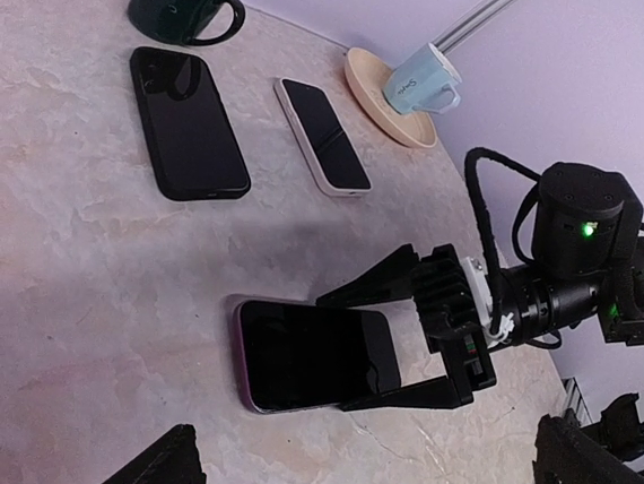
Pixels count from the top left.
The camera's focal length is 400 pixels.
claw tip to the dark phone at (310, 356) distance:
0.17 meters
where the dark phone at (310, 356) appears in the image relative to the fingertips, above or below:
above
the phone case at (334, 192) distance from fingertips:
0.30 meters
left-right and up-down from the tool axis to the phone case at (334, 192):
left 0.03 meters and down 0.03 meters
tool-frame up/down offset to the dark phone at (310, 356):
down 0.09 meters
